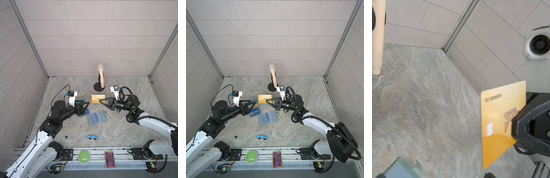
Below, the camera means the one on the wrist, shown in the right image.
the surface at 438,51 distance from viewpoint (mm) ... 882
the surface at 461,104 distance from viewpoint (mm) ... 680
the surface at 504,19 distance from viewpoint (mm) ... 784
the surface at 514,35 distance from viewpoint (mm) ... 772
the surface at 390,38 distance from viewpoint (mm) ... 652
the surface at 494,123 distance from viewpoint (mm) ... 134
